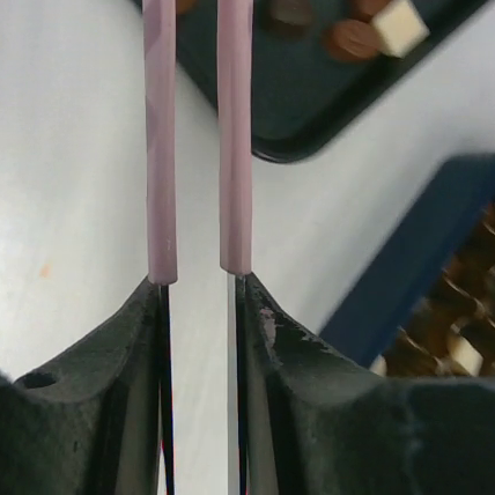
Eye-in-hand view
Question: If only the left half of the picture were kept, would the white square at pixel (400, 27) be cropped out?
Answer: Yes.

Question: Pushing the white square rightward: does that bring it nearer the image centre?
Answer: No.

